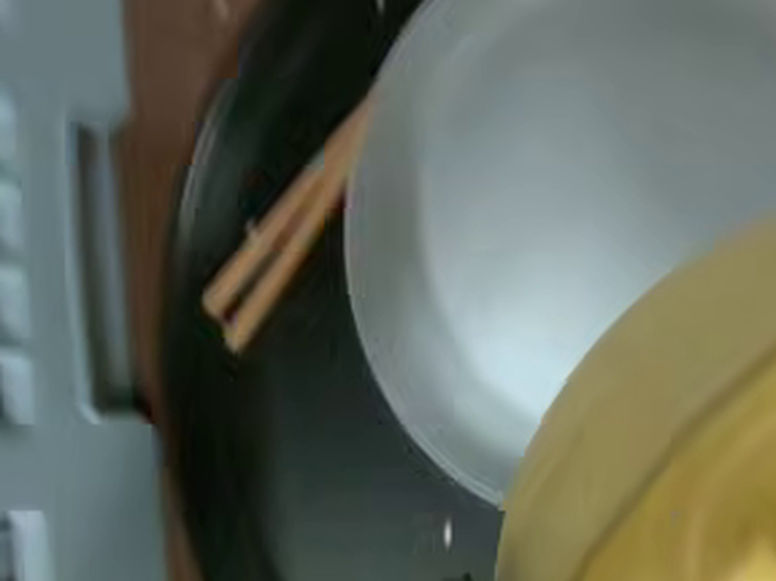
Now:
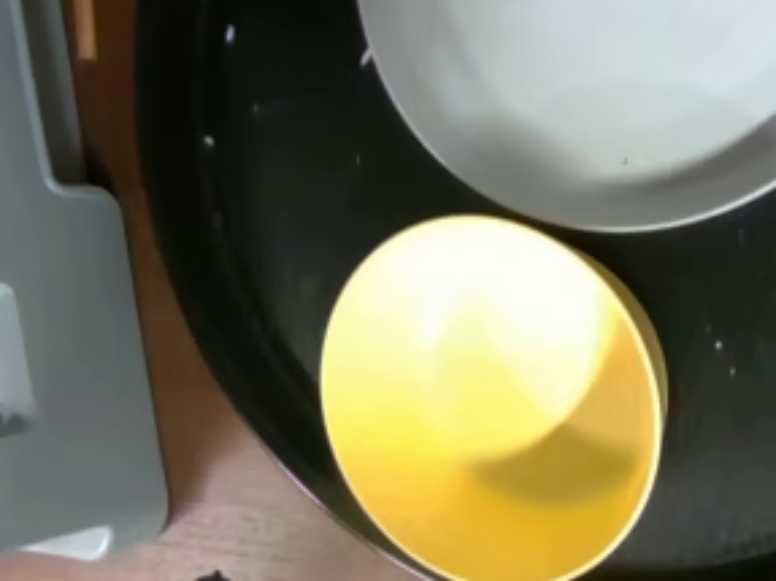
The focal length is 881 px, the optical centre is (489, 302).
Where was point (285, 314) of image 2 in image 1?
[286, 546]
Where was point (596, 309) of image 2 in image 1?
out of view
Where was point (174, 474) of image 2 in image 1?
out of view
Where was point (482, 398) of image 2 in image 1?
out of view
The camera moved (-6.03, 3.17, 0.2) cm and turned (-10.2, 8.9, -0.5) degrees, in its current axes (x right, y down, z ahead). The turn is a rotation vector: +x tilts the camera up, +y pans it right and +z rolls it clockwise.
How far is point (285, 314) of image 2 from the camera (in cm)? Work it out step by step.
In image 1: (286, 546)
Lens distortion: small
Corrected for the turn = (286, 546) rotated by (10.2, -8.9, 0.5) degrees = (143, 388)
Parallax in x = 143 - 285 = -142 px
Pixels from centre = 143 - 489 = -346 px
Depth = (focal length * move right - pixels from centre * move ahead) / parallax = (881 * (-6.03) - (-346) * 0.2) / (-142) = (-5312.43 - (-69.2)) / (-142) = -5243.23 / (-142) = 36.9 cm
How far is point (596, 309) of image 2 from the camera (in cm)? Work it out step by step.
In image 1: out of view, so can't triangulate
Depth ~ 29.2 cm
